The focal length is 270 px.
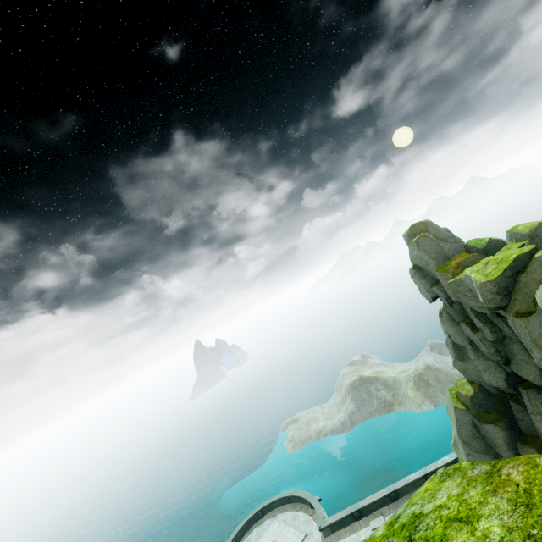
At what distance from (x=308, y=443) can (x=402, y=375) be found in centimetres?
2596

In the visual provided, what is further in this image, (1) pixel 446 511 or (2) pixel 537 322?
(2) pixel 537 322

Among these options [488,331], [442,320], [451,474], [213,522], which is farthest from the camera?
[213,522]

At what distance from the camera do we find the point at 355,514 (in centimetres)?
2470

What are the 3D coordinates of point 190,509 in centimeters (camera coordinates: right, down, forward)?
(-2309, 6807, 7738)

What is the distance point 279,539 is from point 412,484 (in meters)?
14.4

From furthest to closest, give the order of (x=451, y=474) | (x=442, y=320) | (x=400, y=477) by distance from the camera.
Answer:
(x=400, y=477) → (x=442, y=320) → (x=451, y=474)

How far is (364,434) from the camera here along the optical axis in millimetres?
55406

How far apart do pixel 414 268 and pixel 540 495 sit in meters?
23.2

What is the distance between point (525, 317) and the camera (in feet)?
41.7

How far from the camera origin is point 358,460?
52.2 metres

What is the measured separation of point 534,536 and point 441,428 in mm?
59388

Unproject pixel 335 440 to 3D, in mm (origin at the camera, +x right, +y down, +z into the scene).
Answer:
(13806, 36184, 57750)

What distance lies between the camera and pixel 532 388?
18406 mm

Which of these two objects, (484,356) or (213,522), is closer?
(484,356)

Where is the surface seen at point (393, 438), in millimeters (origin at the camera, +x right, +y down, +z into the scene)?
(23128, 31612, 51219)

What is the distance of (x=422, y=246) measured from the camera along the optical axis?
67.8 feet

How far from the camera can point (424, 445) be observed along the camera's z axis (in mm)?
46188

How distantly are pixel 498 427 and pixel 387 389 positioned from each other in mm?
40991

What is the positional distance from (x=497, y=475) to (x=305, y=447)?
70748 mm

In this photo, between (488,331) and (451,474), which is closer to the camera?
(451,474)

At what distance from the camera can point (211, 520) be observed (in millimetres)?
61938

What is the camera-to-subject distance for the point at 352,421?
58.2 metres
